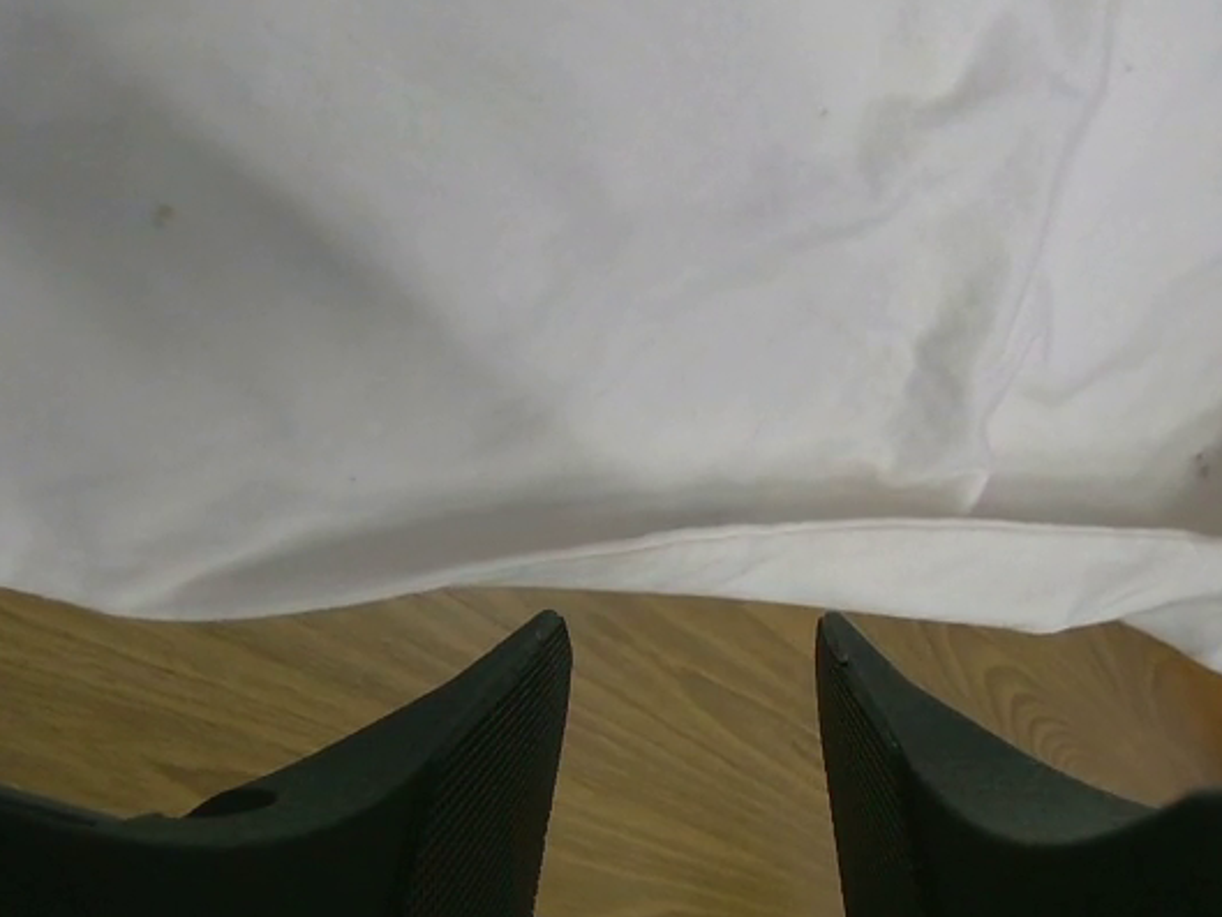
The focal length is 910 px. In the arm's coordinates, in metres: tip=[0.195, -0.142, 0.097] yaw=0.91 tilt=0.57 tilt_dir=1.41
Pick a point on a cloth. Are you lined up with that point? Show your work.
Cloth: at (839, 282)
Spot straight below the gripper: (517, 420)
Gap right in the picture ≈ 0.088 m
Gap up in the picture ≈ 0.018 m
Picture right, in the arm's axes = (cos(yaw), sin(yaw)) = (cos(0.91), sin(0.91)) = (0.614, 0.790)
Picture up, in the arm's axes = (-sin(yaw), cos(yaw)) = (-0.790, 0.614)
Move = gap right · picture right + gap up · picture up = 0.088 · (0.614, 0.790) + 0.018 · (-0.790, 0.614) = (0.040, 0.081) m
Target = tip + move = (0.195, -0.142) + (0.040, 0.081) = (0.235, -0.061) m
Length of the move = √(0.040² + 0.081²) = 0.090 m
Lined up (within 0.02 m)? 0.090 ≥ 0.02, so no
